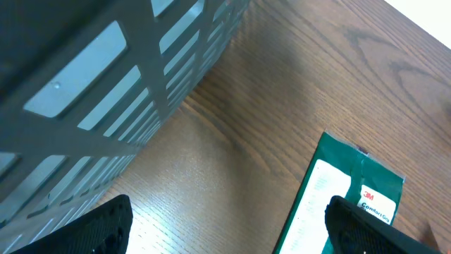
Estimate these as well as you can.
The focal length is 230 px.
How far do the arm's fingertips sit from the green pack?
0.265 metres
